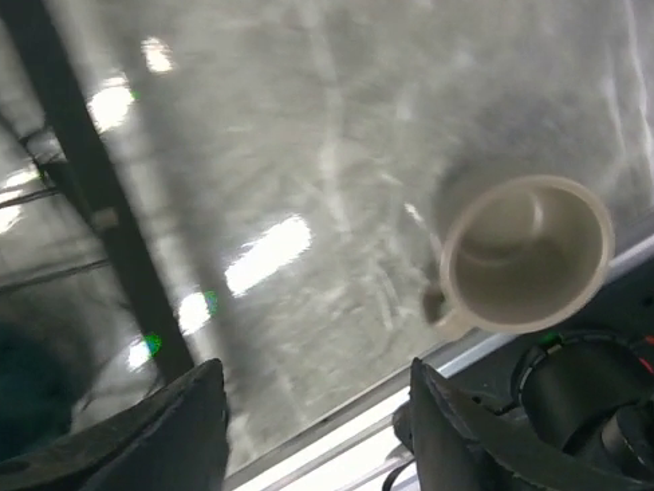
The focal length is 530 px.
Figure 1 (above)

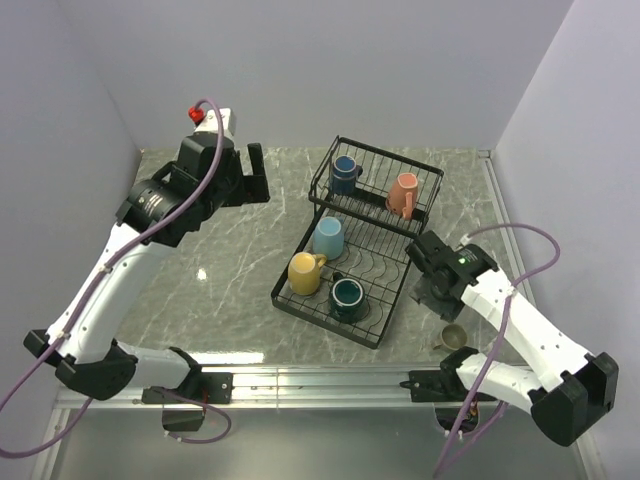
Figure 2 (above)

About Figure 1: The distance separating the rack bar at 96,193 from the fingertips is 10.9 cm.
